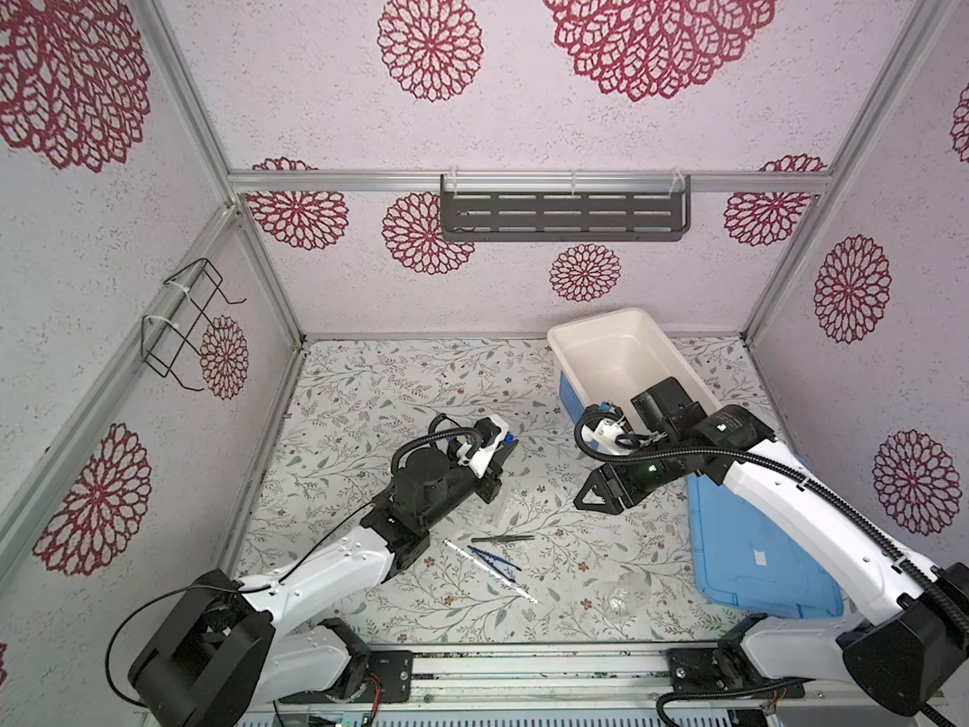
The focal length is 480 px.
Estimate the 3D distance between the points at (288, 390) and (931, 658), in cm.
117.2
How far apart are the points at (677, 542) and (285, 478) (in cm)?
78.8
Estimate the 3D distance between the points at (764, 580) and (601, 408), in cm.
48.3
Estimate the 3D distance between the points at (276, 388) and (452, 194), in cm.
65.6
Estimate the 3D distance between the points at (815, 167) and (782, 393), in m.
0.50
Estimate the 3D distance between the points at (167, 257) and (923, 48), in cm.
127.7
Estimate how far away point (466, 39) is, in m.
0.78
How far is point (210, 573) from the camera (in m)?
0.45
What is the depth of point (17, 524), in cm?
52.9
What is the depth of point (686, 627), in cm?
80.7
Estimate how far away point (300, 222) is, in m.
1.03
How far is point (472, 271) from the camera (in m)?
1.14
